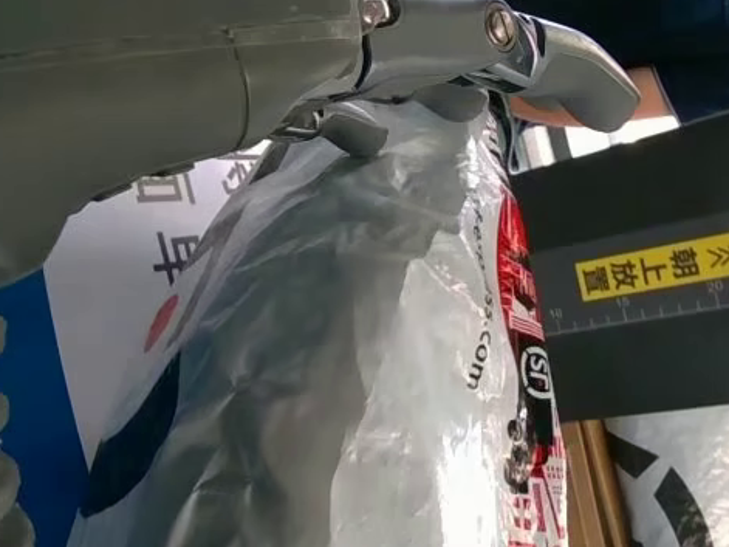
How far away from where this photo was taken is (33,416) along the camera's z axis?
0.722ft

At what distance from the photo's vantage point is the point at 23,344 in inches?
8.74

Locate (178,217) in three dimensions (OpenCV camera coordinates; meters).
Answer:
(-0.073, -0.022, 0.281)

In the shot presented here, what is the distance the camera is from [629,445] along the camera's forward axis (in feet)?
1.295

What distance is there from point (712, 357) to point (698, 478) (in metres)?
0.111

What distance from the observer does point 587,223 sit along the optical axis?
0.330 m

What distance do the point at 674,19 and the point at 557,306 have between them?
62.1cm

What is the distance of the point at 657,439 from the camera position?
15.14 inches

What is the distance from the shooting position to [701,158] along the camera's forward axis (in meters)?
0.295

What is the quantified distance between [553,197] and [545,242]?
2.4 cm

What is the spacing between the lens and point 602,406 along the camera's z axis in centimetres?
34.3

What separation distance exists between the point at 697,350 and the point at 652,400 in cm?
3.6

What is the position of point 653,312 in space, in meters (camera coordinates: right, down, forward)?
(0.146, 0.020, 0.320)

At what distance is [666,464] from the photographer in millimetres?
381

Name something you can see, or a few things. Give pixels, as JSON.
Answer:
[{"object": "package", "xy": [379, 428]}]
